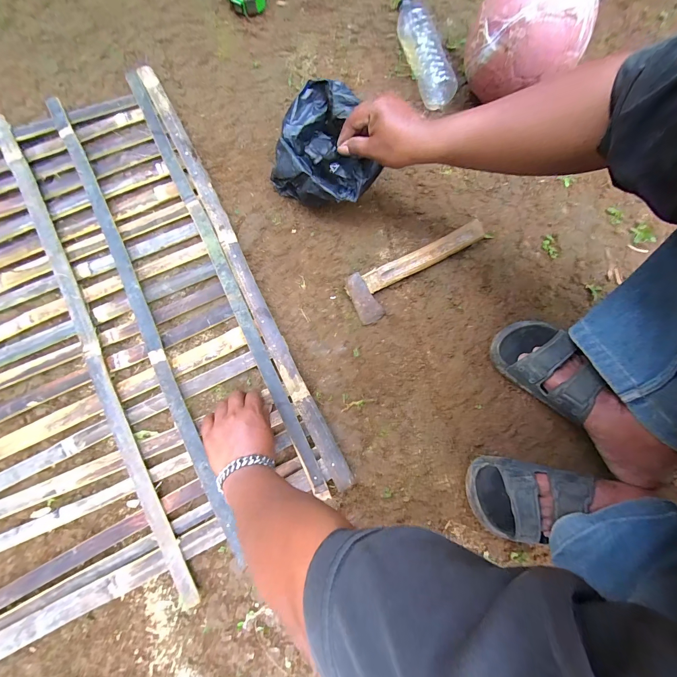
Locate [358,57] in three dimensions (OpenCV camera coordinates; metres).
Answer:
(0.041, -0.595, 0.642)

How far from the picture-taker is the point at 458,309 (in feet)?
1.794

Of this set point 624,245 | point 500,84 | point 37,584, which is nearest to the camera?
point 37,584

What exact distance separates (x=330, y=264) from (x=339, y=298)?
0.223ft

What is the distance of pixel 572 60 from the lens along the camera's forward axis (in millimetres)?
490

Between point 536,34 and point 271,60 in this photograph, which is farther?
point 271,60

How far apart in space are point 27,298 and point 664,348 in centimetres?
97.2

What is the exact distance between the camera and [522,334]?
0.517 m

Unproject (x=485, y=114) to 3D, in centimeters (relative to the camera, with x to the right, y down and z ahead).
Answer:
(17.7, -27.1, 36.7)

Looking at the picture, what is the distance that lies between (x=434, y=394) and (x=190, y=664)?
543 millimetres

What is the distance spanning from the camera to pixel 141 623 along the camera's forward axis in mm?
453

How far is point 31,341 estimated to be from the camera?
50.7 centimetres

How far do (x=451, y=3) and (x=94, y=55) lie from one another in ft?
2.539

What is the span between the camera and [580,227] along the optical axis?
584mm

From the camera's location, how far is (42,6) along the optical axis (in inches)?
26.34

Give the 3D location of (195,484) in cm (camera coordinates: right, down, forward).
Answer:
(-22.0, 22.6, 46.8)

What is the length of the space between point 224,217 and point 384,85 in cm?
44.3

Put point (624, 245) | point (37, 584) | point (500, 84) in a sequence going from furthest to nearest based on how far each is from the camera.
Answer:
point (624, 245) > point (500, 84) > point (37, 584)

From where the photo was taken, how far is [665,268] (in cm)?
36.8

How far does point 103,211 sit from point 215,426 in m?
0.434

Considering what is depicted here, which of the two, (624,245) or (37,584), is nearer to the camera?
(37,584)

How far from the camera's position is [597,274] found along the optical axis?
1.873 ft
